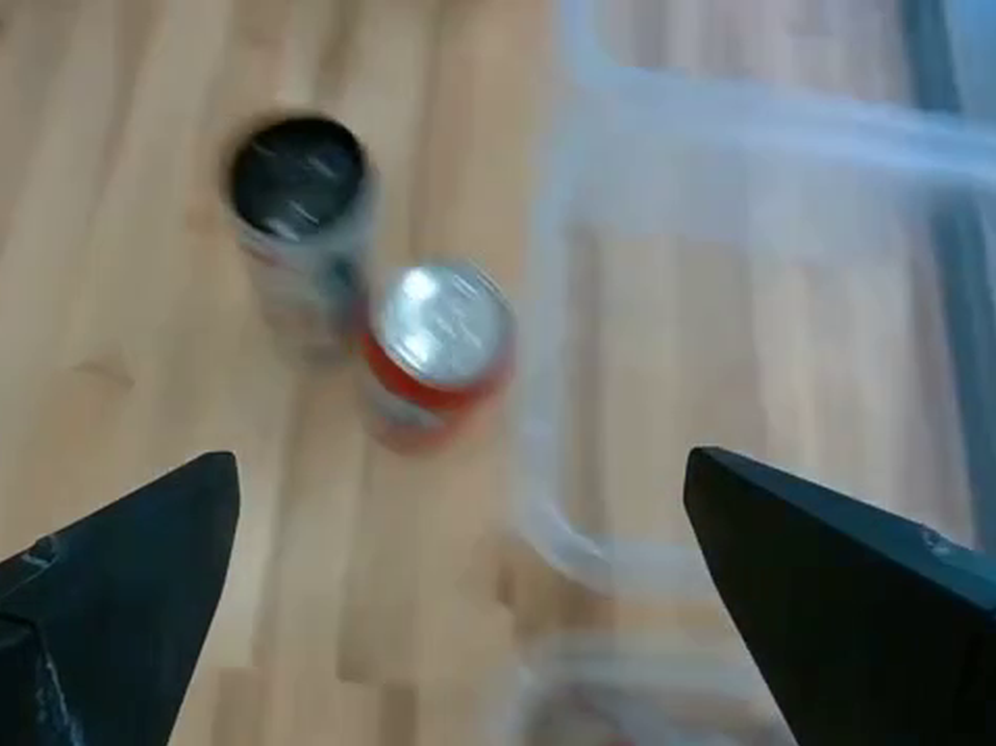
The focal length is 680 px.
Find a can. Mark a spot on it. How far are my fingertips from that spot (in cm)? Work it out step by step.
Where the fingertips would meet: pixel (478, 488), depth ≈ 10.9 cm
Can: pixel (301, 180), depth ≈ 24.5 cm
Ahead = object depth − fingertip depth = 24.5 − 10.9 = 13.6 cm
Right of the fingertips ≈ -5.1 cm
Down from the fingertips ≈ -8.9 cm
Distance = √(ahead² + right² + down²) = √(13.6² + (-5.1)² + (-8.9)²) = 17.0 cm
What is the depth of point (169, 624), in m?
0.08
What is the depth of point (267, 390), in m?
0.38
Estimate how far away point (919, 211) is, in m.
0.45
